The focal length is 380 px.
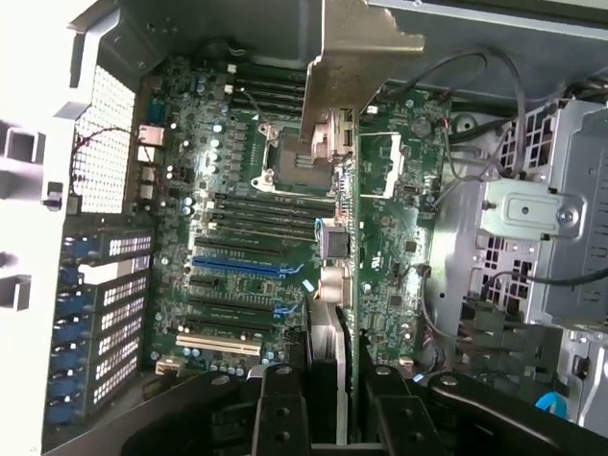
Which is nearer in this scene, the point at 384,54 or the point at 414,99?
the point at 384,54

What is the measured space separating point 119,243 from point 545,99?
0.423 meters

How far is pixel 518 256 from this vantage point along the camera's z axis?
0.344 metres

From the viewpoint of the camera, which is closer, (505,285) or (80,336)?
(80,336)

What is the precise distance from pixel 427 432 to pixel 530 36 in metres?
0.294

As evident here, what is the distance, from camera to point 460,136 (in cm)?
40.2

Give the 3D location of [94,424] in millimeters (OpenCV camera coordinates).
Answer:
(-162, 153, 288)

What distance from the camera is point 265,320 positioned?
39.1 centimetres

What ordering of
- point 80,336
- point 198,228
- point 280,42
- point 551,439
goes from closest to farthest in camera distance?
1. point 551,439
2. point 80,336
3. point 280,42
4. point 198,228

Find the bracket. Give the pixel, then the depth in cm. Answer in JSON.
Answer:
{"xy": [364, 56], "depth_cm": 9.1}

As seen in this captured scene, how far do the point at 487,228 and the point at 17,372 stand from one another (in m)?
0.503

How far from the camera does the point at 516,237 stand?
1.038ft

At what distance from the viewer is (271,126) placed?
38.4cm

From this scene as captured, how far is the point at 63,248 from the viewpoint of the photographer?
248mm

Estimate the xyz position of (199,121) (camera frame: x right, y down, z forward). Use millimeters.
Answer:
(-107, -109, 386)

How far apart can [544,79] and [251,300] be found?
0.343m

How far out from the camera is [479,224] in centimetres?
31.5

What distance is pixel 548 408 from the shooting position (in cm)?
30.5

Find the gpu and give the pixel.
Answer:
[333,243]
